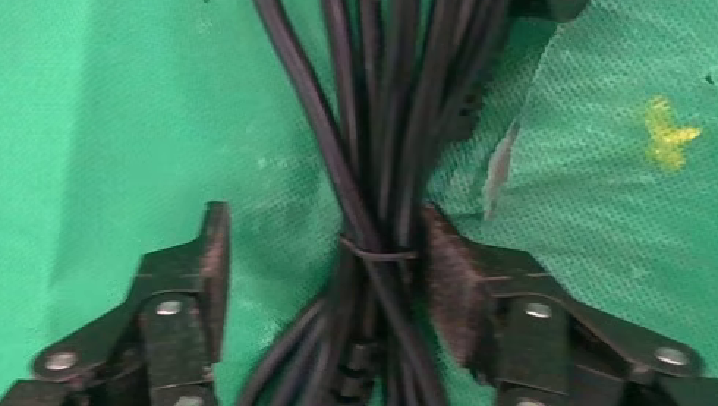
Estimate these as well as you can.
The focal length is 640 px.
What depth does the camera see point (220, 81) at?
About 6.5 in.

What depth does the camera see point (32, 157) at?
About 7.0 in.

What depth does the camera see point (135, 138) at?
About 6.8 in.

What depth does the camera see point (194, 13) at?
About 6.4 in.

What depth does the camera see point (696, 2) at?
About 5.8 in.

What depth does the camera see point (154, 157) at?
About 6.8 in.

